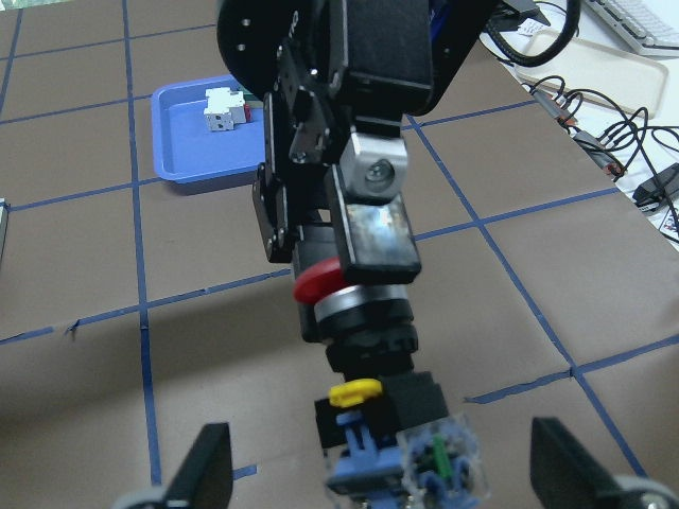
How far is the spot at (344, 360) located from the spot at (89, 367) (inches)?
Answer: Approximately 17.4 in
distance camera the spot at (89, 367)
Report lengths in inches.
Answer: Approximately 23.0 in
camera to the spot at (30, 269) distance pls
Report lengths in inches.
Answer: Approximately 26.7 in
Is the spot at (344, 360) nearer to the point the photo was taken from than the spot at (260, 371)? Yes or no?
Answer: Yes
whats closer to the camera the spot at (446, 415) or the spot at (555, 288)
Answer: The spot at (446, 415)
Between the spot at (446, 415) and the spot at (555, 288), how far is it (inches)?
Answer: Approximately 17.1 in
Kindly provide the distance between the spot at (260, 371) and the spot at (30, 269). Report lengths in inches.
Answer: Approximately 14.5 in
